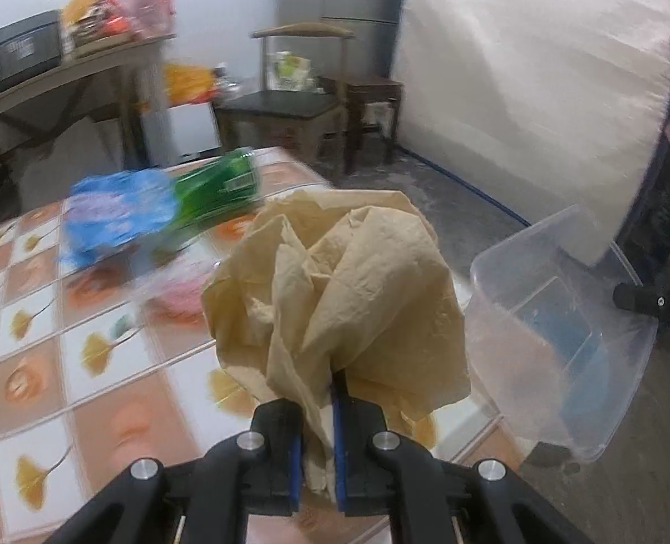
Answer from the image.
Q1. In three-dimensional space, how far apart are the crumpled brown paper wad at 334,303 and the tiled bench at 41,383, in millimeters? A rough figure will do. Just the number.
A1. 310

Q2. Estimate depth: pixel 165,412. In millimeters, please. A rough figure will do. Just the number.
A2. 221

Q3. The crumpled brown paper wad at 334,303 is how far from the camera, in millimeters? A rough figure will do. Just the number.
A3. 93

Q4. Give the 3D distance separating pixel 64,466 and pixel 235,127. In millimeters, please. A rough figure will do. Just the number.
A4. 1565

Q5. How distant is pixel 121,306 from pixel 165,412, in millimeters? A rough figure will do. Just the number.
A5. 137

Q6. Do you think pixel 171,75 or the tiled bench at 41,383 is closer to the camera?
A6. tiled bench at 41,383

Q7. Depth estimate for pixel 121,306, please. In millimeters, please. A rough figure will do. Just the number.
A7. 296

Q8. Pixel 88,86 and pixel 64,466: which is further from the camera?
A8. pixel 88,86

